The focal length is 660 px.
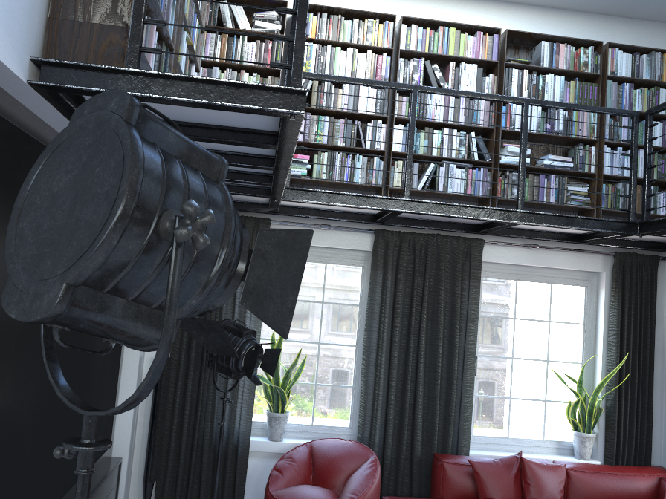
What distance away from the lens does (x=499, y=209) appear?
15.4 ft

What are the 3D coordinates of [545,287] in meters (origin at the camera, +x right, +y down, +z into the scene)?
(1.88, 0.34, 5.84)

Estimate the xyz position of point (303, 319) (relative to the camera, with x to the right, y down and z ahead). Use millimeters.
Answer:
(-248, 592, 5576)

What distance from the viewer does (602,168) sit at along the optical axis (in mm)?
5506

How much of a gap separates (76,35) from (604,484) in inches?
193

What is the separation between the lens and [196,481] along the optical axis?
5.19 m

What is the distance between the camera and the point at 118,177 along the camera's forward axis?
36.8 inches

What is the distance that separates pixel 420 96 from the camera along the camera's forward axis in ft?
17.7

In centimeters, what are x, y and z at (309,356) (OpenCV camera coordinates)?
(-20, 90, 557)

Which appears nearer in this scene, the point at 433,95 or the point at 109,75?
the point at 109,75

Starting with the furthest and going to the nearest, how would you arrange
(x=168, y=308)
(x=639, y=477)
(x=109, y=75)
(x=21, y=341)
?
(x=639, y=477), (x=21, y=341), (x=109, y=75), (x=168, y=308)

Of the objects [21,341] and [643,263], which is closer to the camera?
[21,341]

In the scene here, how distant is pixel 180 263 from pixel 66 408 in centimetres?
298

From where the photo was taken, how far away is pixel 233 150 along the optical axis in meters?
3.39

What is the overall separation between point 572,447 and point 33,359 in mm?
4571

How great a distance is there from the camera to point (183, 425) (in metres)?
5.15

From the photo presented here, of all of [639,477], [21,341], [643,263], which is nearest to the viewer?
[21,341]

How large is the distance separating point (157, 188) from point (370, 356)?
15.0ft

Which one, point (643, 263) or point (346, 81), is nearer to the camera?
point (346, 81)

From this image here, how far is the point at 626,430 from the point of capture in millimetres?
5553

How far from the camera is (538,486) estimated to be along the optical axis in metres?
4.92

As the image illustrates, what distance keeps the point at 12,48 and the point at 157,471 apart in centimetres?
380

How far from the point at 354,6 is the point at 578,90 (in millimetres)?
2046
